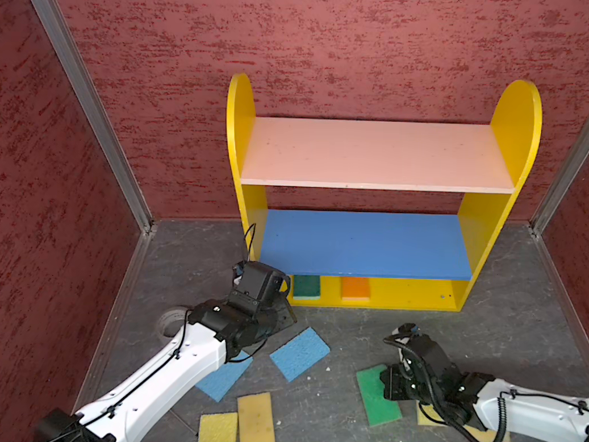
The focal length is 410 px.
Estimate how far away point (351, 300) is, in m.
1.048
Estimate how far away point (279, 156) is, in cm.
78.6
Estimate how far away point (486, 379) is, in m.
0.649
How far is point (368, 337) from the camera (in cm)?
99.3
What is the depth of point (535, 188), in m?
1.182
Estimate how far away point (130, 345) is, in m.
0.964
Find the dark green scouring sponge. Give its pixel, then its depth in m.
(306, 287), 1.056 m
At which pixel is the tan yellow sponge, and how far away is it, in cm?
(255, 412), 85.8 cm
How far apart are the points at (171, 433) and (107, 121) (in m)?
0.752
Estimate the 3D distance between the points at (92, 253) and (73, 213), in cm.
11.1
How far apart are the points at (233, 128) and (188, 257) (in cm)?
57.0
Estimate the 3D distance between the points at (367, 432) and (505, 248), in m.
0.674
